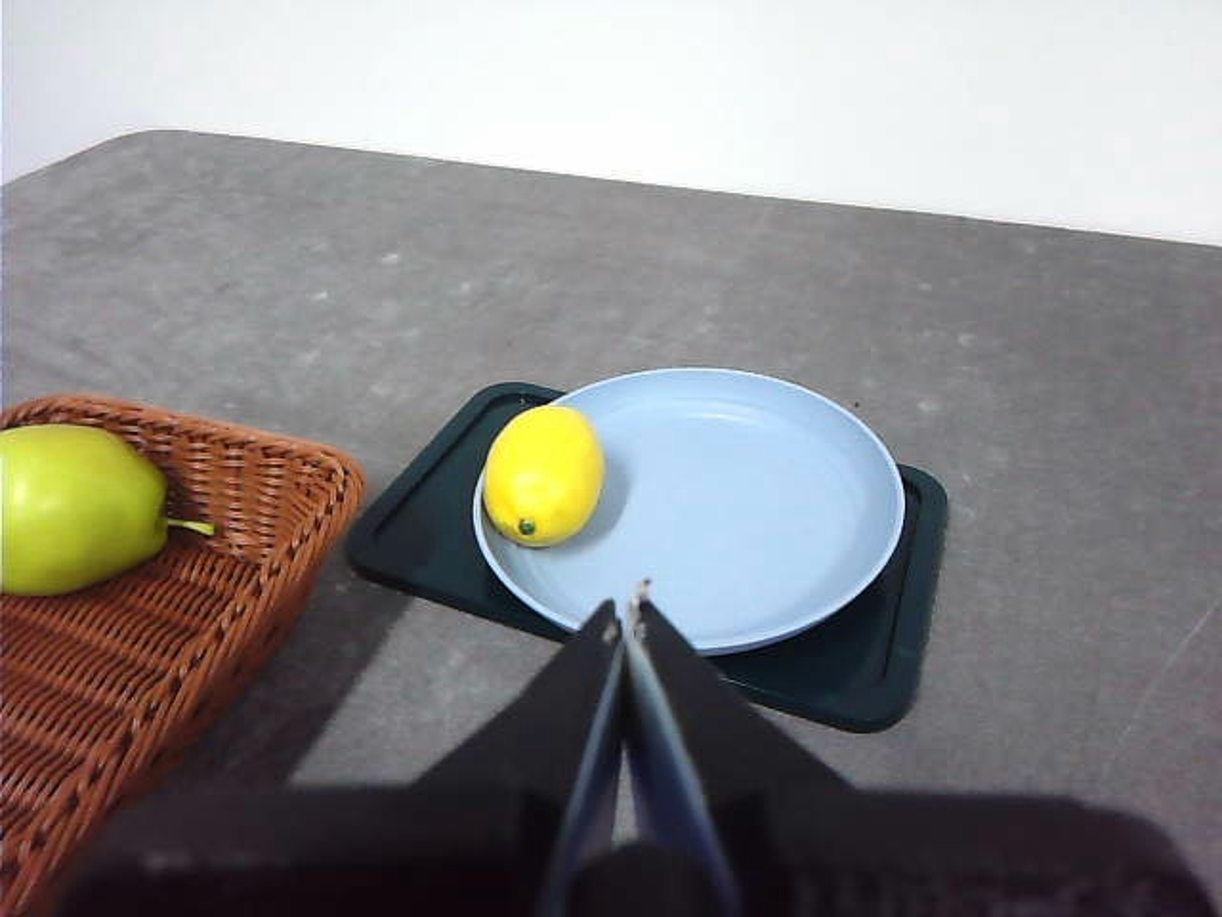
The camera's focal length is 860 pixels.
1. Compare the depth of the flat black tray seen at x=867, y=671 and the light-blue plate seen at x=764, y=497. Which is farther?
the light-blue plate
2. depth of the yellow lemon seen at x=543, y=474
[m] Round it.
0.38 m
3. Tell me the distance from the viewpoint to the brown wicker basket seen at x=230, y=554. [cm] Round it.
40 cm
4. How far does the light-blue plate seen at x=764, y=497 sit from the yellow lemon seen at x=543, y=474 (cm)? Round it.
12 cm
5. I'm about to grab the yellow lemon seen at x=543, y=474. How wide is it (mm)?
55 mm
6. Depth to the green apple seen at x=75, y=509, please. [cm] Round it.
35 cm
